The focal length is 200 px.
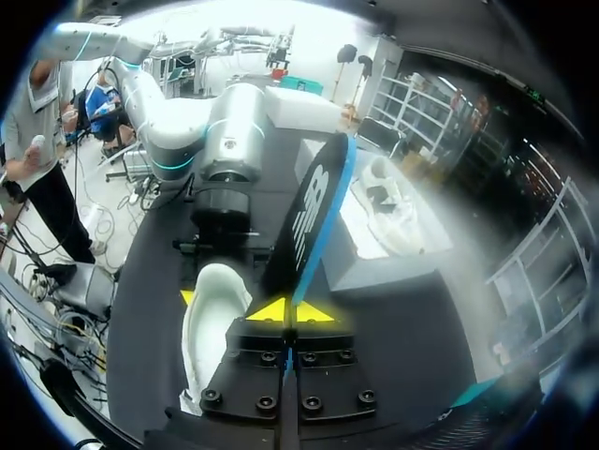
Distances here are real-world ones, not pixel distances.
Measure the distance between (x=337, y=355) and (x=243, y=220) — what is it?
17.6 centimetres

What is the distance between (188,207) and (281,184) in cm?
23.6

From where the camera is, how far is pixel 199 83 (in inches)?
98.75

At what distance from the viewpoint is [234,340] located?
0.07 metres

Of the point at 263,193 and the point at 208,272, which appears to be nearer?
the point at 208,272

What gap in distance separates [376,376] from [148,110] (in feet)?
2.11

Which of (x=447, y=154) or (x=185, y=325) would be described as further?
(x=447, y=154)

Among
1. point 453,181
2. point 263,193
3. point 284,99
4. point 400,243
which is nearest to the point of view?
point 400,243

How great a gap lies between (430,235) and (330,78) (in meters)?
4.43

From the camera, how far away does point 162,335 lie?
8.25 inches

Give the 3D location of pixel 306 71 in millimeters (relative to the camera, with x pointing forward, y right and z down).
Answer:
(3213, 279, -3268)

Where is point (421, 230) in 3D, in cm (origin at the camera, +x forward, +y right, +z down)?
(39.9, 30.5, 0.7)

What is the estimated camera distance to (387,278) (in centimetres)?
33.6

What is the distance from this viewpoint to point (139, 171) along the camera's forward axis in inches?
55.28

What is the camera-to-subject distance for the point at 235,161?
0.25 metres

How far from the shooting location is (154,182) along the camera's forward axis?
145.4 centimetres

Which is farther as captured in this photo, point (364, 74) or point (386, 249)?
point (364, 74)

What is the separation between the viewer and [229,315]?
0.20 m

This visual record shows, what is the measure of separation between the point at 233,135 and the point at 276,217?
0.20m

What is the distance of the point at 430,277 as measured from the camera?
0.38m

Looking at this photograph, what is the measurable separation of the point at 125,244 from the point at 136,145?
100.5 cm

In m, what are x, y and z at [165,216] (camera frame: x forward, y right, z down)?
(0.356, -0.271, -0.024)

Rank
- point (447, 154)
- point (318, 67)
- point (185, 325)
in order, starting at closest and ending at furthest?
point (185, 325) → point (447, 154) → point (318, 67)
